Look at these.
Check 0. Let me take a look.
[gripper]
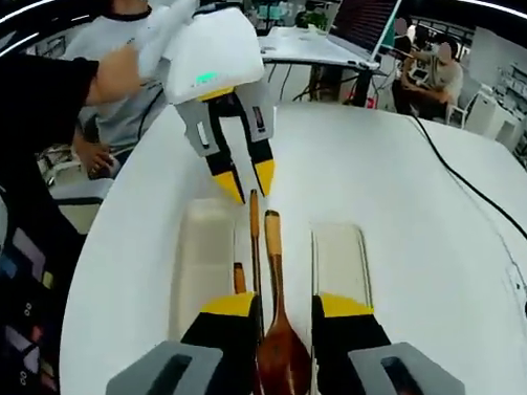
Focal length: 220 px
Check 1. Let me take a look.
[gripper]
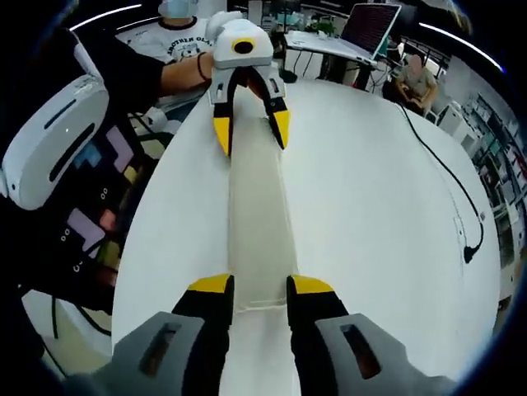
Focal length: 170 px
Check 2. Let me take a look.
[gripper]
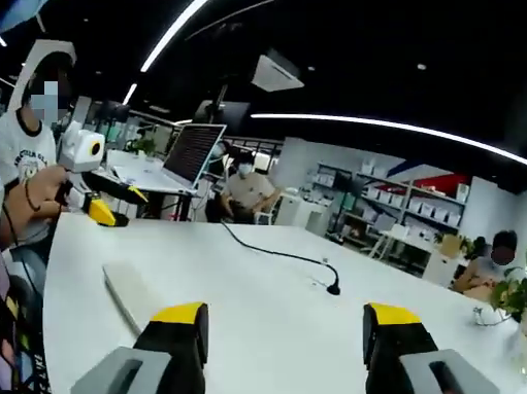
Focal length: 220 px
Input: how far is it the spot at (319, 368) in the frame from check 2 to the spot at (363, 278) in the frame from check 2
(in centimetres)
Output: 48.8
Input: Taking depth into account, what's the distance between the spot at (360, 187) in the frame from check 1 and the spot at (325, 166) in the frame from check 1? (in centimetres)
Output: 6.0
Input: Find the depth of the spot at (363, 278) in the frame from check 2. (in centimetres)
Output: 63.7
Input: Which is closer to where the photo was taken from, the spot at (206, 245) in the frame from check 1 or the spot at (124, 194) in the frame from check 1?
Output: spot at (206, 245) in the frame from check 1
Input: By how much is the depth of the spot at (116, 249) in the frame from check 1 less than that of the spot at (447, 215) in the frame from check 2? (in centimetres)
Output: 299.7
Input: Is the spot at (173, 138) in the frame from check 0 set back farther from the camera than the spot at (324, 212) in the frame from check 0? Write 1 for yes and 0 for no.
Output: 1
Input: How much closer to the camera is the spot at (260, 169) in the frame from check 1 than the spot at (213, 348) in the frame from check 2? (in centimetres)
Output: 5.0
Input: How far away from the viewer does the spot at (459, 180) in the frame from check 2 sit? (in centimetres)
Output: 312.6
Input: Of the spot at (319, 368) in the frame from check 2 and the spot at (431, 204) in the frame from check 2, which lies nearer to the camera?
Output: spot at (319, 368) in the frame from check 2
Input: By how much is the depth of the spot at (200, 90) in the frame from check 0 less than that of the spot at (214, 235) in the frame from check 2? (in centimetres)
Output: 59.0
